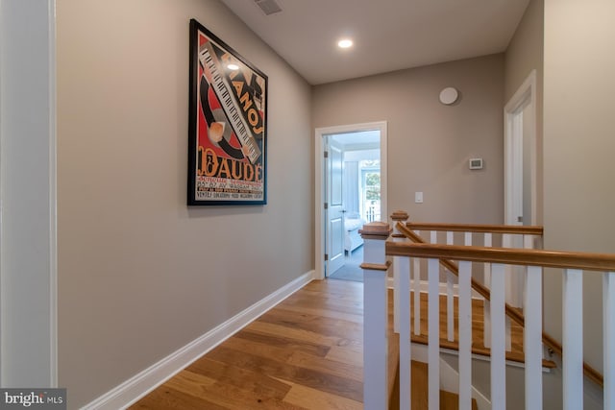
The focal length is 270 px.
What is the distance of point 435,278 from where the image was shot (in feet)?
4.06

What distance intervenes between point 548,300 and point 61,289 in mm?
2786

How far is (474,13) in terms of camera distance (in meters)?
2.29

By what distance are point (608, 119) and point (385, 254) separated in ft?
5.02

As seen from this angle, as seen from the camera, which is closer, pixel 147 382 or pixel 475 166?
pixel 147 382

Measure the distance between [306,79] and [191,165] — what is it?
7.69ft

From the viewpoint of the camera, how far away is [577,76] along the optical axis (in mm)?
1679

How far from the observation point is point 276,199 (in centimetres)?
291

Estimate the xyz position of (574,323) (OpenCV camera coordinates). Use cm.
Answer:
(99, 44, 102)

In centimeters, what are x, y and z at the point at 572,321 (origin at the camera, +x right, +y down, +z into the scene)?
(99, 43, 102)

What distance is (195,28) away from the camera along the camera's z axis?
1.84 metres

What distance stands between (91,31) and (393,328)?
102 inches

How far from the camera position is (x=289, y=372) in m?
1.77

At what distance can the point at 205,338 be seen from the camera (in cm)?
200

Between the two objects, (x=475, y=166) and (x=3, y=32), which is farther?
(x=475, y=166)

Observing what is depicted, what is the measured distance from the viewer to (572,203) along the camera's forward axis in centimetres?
168

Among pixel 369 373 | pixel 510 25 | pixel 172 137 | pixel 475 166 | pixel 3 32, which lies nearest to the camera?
pixel 3 32

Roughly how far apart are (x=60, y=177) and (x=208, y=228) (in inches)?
37.5

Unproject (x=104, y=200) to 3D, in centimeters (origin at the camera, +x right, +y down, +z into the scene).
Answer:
(-103, -2, 139)

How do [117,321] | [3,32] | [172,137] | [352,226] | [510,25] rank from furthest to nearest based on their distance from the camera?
[352,226], [510,25], [172,137], [117,321], [3,32]

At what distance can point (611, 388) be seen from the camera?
1.00 meters

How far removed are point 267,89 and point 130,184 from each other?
168cm
